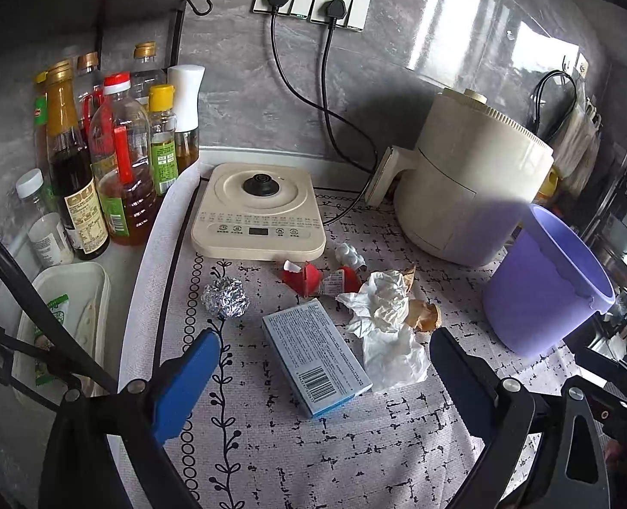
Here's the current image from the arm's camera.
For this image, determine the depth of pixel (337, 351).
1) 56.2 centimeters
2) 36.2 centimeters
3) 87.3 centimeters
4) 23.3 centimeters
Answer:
4
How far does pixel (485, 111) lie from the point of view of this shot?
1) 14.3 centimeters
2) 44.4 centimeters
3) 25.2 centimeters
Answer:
3
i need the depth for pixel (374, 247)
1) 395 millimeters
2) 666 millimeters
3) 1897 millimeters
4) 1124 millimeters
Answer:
1
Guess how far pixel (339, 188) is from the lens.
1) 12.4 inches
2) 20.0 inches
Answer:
2
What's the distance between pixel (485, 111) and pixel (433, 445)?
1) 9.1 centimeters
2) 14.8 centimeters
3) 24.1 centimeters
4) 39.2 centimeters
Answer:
4
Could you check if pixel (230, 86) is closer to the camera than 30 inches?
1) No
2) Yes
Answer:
2
